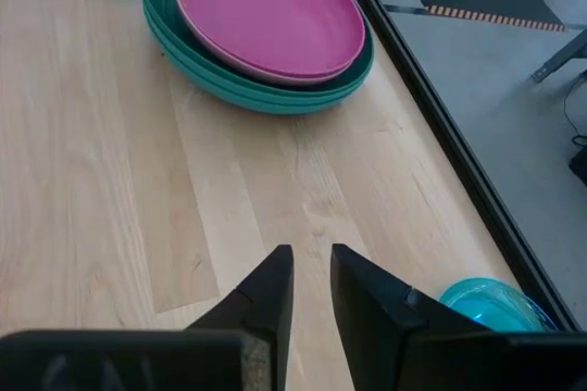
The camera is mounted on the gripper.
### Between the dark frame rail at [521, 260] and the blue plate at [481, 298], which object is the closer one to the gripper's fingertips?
The blue plate.

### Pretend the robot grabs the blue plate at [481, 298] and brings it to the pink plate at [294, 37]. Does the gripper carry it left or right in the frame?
Left.

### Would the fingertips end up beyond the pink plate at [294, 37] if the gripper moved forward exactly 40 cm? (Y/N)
Y.

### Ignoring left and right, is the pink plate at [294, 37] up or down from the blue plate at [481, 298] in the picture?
Up.

